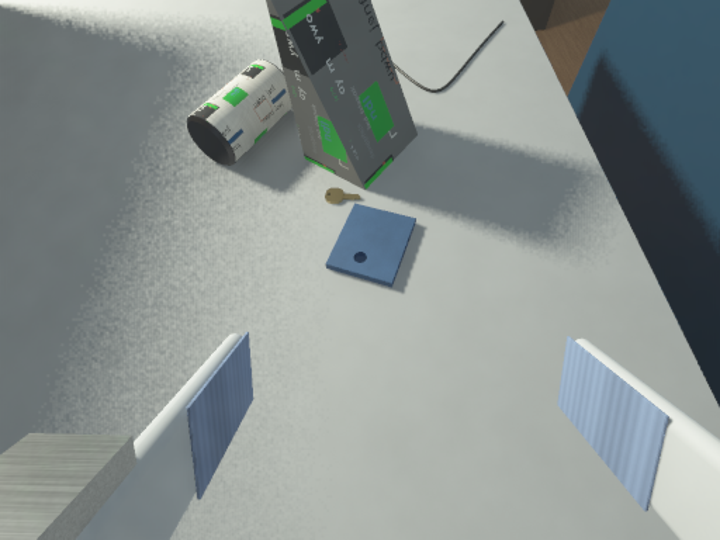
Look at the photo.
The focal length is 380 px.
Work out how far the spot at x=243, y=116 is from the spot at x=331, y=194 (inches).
About 5 inches

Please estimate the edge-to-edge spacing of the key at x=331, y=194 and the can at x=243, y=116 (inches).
About 4 inches

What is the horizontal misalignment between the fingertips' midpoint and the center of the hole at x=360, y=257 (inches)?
About 7 inches

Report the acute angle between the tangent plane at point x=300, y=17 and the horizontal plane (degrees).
About 64°

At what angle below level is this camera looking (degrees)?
About 59°

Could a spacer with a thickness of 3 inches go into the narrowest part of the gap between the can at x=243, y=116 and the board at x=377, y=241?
Yes

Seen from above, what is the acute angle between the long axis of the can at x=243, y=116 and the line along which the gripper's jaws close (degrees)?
About 60°

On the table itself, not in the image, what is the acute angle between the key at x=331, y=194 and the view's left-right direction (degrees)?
About 9°

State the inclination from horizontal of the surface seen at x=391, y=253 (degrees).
About 0°

